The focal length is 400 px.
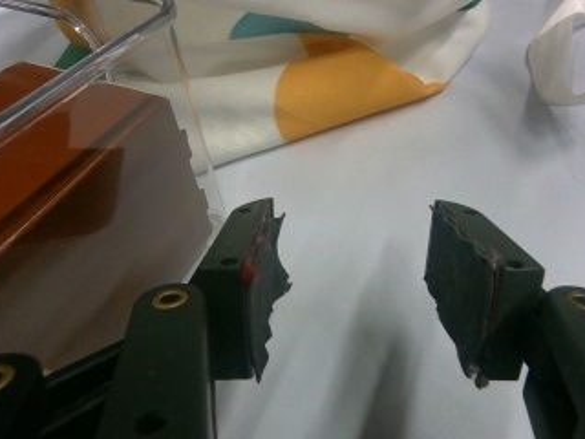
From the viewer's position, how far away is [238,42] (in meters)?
0.169

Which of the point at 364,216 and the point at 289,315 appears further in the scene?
the point at 364,216

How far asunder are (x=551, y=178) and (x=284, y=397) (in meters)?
0.134

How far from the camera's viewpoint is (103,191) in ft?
0.287

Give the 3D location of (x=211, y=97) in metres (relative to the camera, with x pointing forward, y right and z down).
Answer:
(0.156, -0.031, -0.047)

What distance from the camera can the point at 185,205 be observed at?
0.117 meters

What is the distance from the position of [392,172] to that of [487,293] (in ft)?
0.331

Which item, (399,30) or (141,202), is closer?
(141,202)

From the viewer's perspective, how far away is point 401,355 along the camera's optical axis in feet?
0.377

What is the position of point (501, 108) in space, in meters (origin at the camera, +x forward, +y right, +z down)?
(0.183, 0.100, -0.053)

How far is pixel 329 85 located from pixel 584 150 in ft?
0.372

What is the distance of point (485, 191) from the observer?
0.499 ft

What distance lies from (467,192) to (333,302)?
71 millimetres

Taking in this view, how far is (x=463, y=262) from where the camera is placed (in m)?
0.074

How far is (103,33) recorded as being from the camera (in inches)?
6.03

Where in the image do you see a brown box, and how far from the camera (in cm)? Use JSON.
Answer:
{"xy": [46, 200], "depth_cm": 7.8}

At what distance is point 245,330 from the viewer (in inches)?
2.66

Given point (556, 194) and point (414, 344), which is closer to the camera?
point (414, 344)
